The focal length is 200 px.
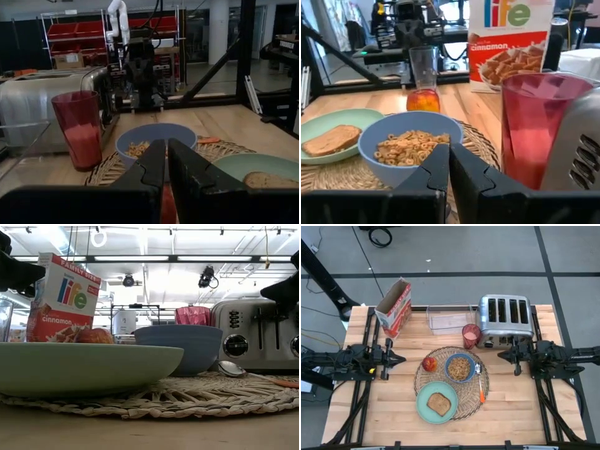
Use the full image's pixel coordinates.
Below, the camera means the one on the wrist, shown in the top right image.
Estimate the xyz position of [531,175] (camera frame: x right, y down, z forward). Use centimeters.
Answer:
(9.2, 7.2, 23.8)

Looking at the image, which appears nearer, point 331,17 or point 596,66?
point 596,66

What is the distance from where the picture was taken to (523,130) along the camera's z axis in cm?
21.8

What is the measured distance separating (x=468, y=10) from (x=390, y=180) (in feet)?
1.550

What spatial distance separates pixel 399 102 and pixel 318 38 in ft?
1.133

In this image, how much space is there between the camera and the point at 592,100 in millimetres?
150

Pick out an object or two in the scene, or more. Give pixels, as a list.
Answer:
- clear glass (422, 65)

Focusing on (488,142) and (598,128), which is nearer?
(598,128)

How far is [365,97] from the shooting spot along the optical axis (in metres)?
0.659

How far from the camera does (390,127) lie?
343mm

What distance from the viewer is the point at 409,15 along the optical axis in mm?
516

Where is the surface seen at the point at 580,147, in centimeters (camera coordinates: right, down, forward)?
(9.2, 2.5, 15.3)

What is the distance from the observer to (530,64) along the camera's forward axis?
57.1 centimetres

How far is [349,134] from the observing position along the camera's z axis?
39.8 centimetres

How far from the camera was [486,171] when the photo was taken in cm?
7.2

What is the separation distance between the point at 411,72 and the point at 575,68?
7.650ft

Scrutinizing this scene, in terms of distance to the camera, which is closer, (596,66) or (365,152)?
(365,152)

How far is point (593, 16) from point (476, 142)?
5.636 meters
